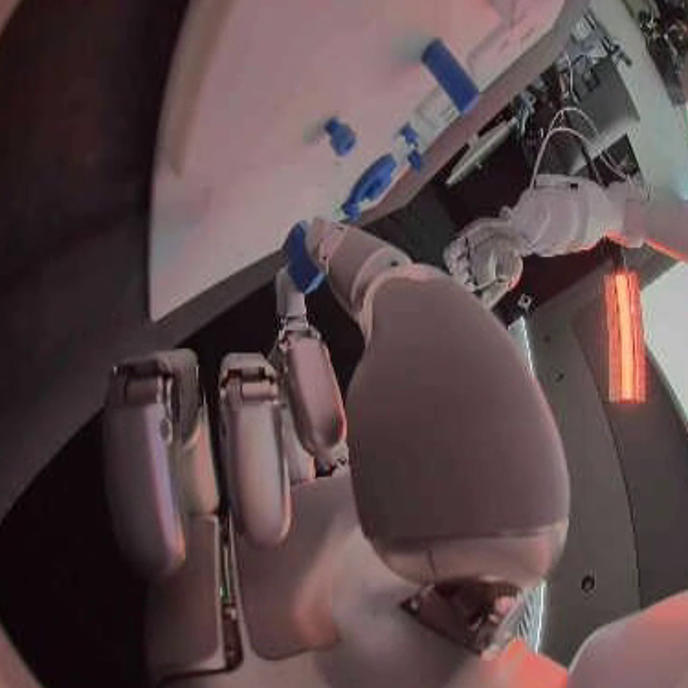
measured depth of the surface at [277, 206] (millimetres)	171
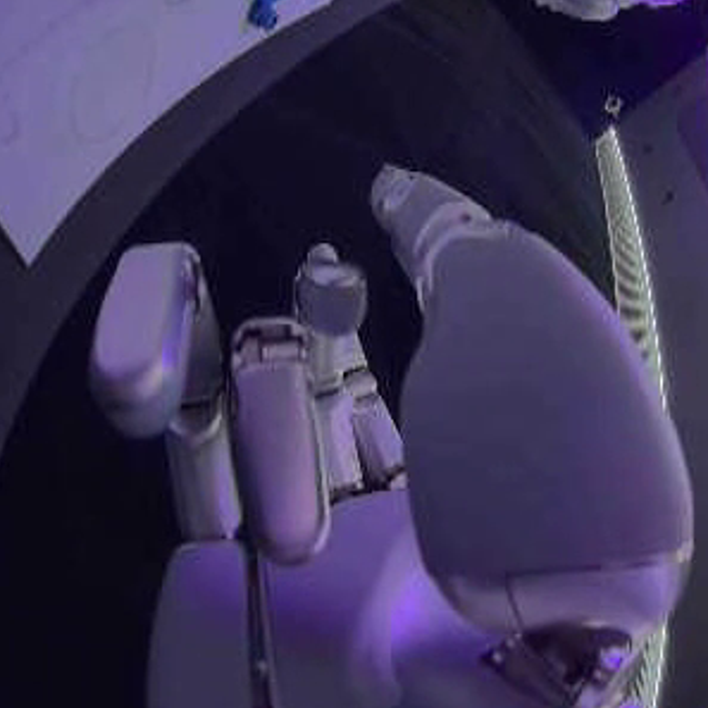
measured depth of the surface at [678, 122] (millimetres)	1240
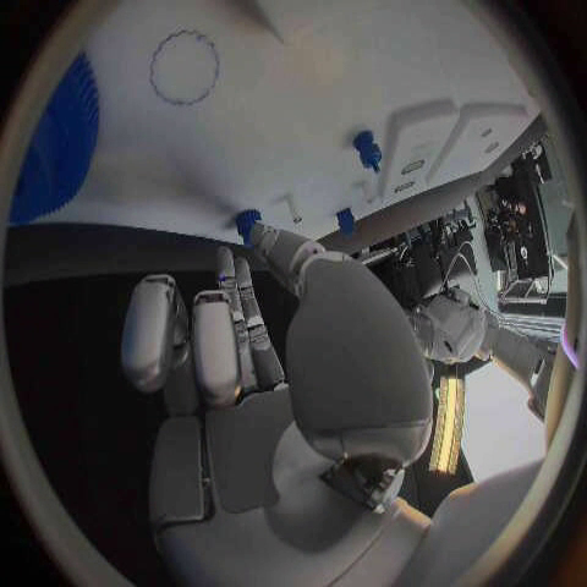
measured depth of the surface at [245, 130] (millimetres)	61
